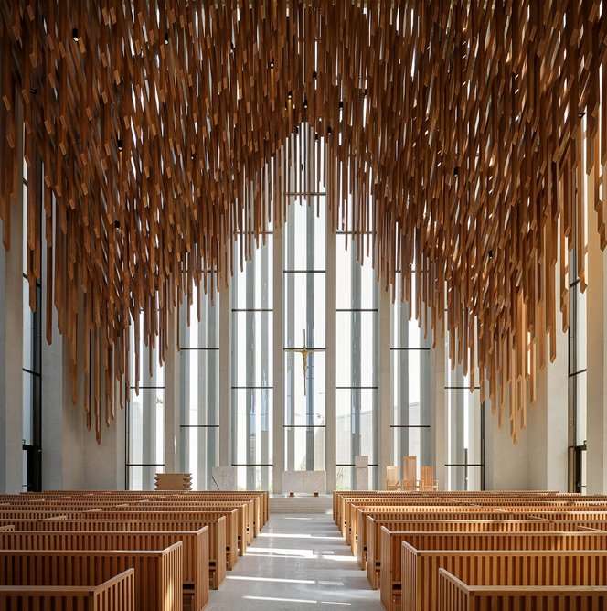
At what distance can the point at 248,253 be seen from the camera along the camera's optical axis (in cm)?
1695

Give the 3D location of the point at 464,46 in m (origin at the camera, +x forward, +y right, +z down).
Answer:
(11.72, 2.18, -3.50)

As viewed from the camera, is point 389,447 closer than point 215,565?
No

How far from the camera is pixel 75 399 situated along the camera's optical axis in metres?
13.7

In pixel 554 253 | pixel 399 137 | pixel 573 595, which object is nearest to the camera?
pixel 573 595

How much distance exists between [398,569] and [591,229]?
378 inches

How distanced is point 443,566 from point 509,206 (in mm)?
6893

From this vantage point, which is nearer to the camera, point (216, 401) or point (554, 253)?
point (554, 253)

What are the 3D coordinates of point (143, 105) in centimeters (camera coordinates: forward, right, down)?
(1219, -224, -280)

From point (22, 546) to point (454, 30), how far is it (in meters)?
8.30

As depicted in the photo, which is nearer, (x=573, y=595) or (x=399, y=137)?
(x=573, y=595)

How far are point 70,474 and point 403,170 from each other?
865 centimetres

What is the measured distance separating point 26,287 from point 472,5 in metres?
9.34

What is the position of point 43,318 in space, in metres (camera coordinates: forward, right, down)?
(16.38, -4.90, 0.25)

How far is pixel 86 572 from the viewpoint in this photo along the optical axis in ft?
17.5

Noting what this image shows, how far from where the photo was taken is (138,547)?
20.8ft

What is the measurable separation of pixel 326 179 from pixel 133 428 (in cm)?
725

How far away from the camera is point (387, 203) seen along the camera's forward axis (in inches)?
632

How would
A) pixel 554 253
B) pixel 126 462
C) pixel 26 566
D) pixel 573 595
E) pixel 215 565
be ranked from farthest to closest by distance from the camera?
pixel 126 462
pixel 554 253
pixel 215 565
pixel 26 566
pixel 573 595

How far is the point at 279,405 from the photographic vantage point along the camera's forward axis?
19.9 m

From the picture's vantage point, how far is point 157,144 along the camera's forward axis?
1295 centimetres

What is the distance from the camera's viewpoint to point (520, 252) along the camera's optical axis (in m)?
11.4

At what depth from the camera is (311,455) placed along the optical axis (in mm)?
20297
